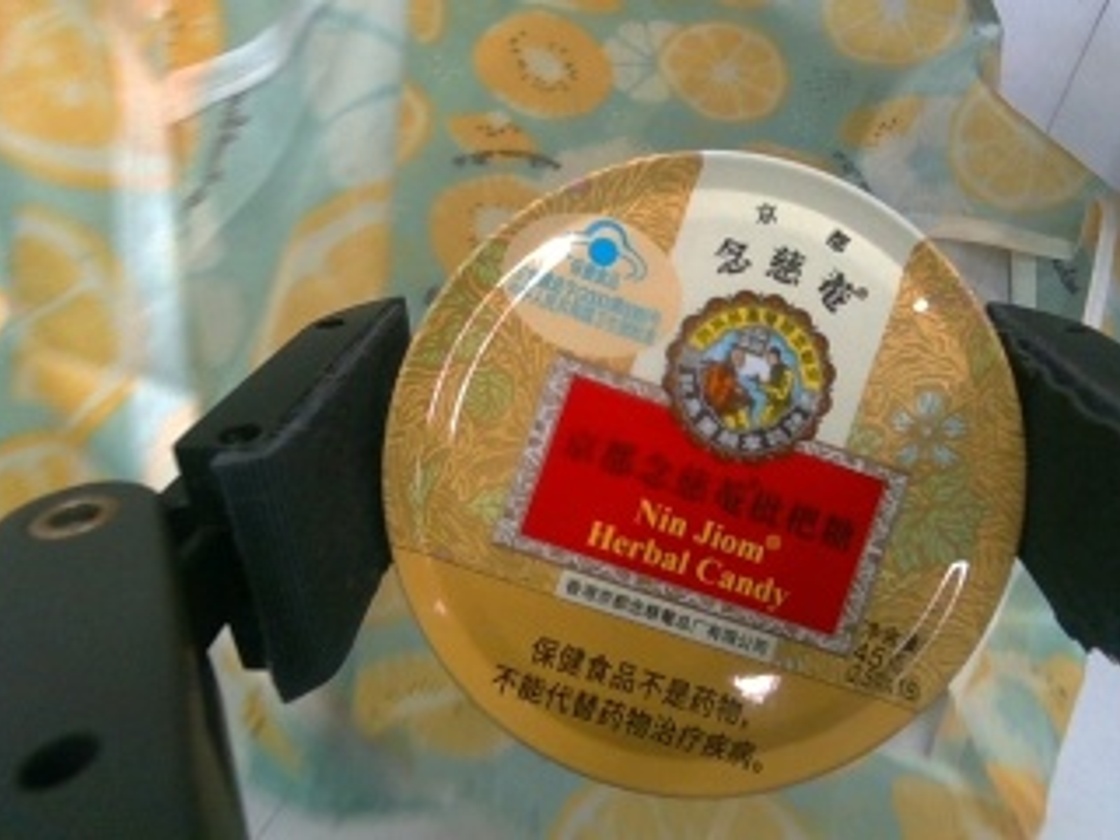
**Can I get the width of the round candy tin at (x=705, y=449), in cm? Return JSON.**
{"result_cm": 6.5}

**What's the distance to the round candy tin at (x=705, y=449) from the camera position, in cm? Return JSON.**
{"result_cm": 7.6}

